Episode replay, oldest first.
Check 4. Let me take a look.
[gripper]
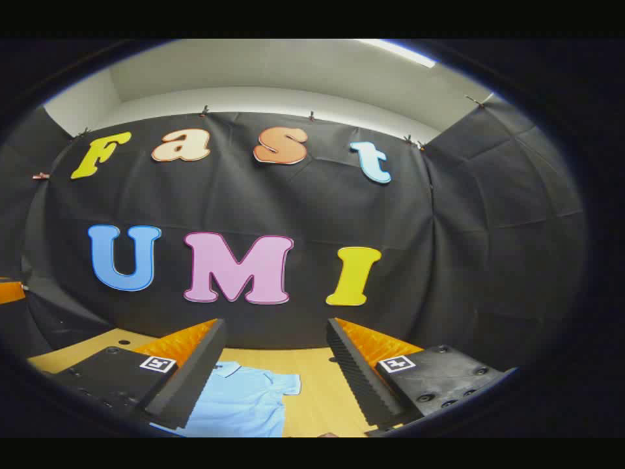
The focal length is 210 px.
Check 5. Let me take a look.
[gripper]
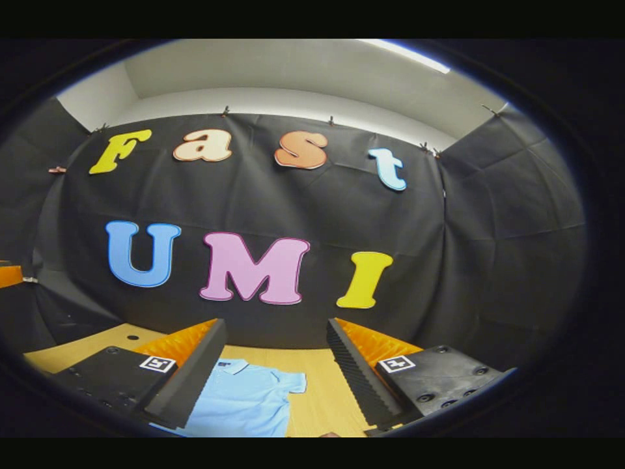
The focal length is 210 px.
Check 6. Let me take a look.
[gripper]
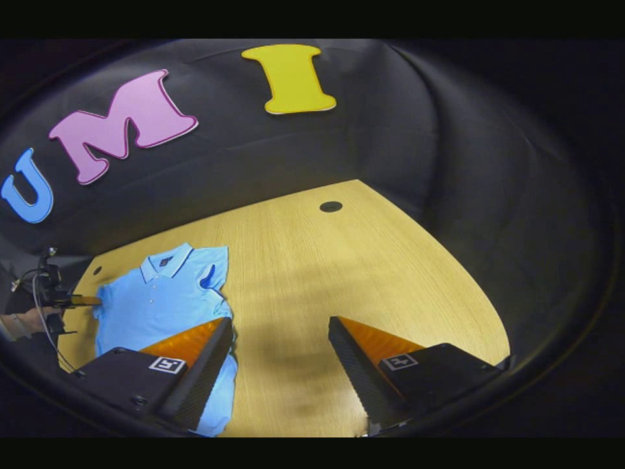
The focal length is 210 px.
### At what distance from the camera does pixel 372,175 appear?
Looks like 0.698m.

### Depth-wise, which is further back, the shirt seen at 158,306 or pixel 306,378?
The shirt seen at 158,306 sits farther back.

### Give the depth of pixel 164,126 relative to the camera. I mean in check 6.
Pixel 164,126 sits about 0.339m away.

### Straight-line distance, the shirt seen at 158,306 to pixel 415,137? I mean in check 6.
I'd say 0.969m.

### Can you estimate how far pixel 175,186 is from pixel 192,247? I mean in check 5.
Estimated: 0.261m.

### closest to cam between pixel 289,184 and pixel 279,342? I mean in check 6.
Pixel 279,342, by the look of it.

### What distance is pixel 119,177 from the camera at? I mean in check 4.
The camera is 0.480m from pixel 119,177.

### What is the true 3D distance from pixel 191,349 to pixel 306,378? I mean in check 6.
It comes to 0.226m.

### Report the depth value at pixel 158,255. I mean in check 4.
It's 0.529m away.

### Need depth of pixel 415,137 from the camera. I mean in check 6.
0.606m, roughly.

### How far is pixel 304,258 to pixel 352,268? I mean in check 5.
I get 0.192m.

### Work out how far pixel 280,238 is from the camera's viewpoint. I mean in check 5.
0.671m.

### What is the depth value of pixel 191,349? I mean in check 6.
That's 0.078m.

